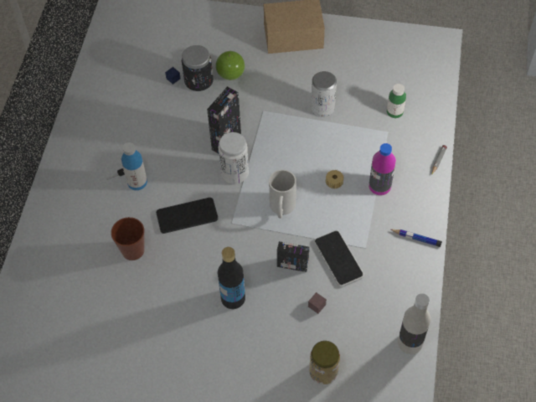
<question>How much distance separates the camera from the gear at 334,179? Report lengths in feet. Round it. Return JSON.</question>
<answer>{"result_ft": 8}</answer>
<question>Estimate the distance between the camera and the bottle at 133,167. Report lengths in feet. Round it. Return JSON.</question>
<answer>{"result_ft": 8}</answer>
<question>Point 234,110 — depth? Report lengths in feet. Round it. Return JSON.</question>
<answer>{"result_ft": 8}</answer>
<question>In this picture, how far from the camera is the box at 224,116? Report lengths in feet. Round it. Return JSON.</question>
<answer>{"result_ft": 8}</answer>
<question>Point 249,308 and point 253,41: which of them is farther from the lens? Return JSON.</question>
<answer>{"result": "point 253,41"}</answer>
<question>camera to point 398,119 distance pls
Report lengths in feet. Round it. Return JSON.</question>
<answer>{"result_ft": 8}</answer>
